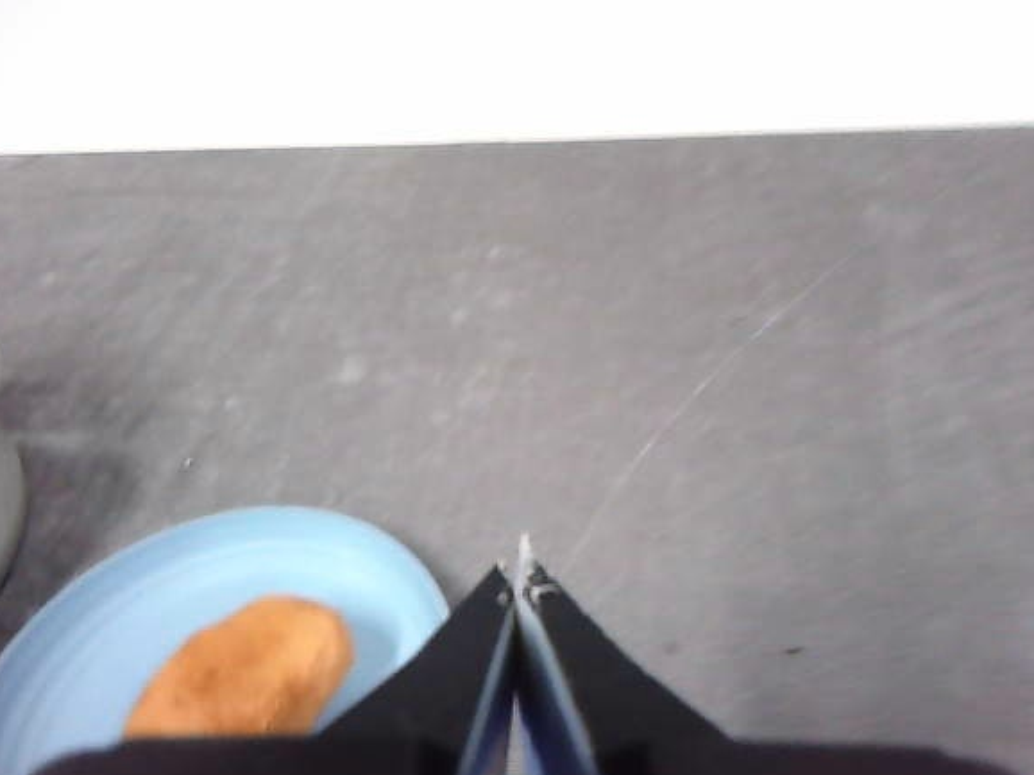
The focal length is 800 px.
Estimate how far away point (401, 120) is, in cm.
74.5
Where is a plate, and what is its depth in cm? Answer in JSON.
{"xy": [149, 593], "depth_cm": 38.5}
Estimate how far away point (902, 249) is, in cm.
56.7
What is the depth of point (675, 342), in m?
0.512
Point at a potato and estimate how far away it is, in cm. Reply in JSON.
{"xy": [245, 668], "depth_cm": 30.2}
